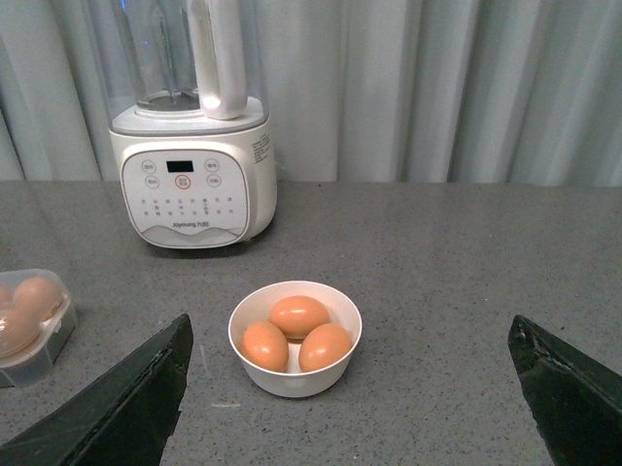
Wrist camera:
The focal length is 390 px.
<question>Report the horizontal and vertical correction that brings the gripper in line with the bowl at (290, 383). Report lengths in cm. No need to be exact. Answer in JSON. Use signs: + is right and down.</question>
<answer>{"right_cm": -3, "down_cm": 19}</answer>
<question>If we only count the gripper's forward direction, how far is the bowl at (290, 383) from the fingertips? Report lengths in cm. No need to be exact. Answer in JSON.</question>
<answer>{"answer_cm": 14}</answer>
<question>How far must the fingertips go to be at the egg at (327, 344)? Report lengths in cm. No need to be exact. Answer in JSON.</question>
<answer>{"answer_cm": 24}</answer>
